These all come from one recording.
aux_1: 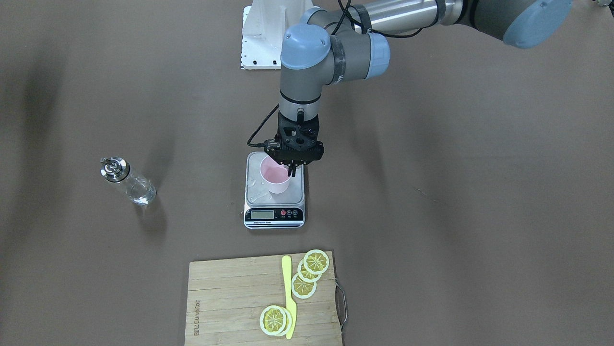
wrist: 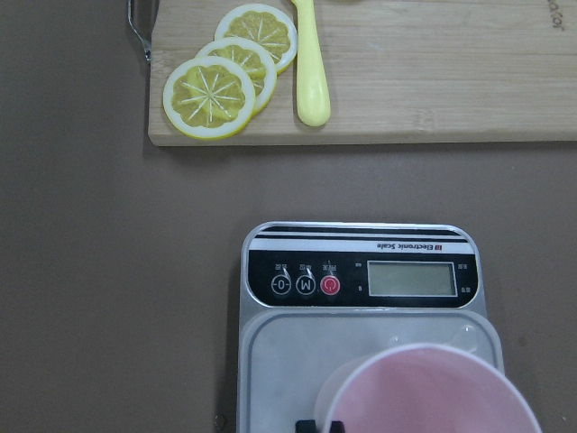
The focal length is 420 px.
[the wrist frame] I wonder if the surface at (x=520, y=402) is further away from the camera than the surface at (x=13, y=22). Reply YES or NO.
NO
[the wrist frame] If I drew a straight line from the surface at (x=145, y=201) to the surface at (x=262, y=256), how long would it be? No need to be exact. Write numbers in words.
three inches
